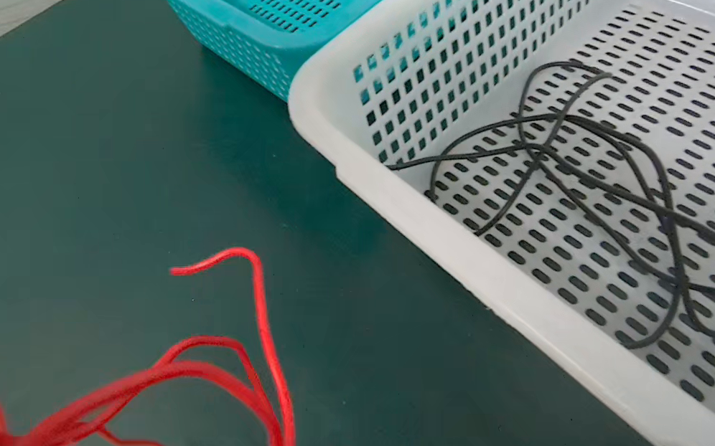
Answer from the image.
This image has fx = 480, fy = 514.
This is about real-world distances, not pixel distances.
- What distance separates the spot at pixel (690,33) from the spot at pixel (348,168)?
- 30.7 cm
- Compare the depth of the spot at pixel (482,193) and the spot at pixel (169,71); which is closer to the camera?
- The spot at pixel (482,193)
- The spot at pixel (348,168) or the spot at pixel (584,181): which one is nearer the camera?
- The spot at pixel (348,168)
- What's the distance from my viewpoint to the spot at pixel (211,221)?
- 33.3 cm
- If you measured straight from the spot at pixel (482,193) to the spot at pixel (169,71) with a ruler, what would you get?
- 30.0 cm
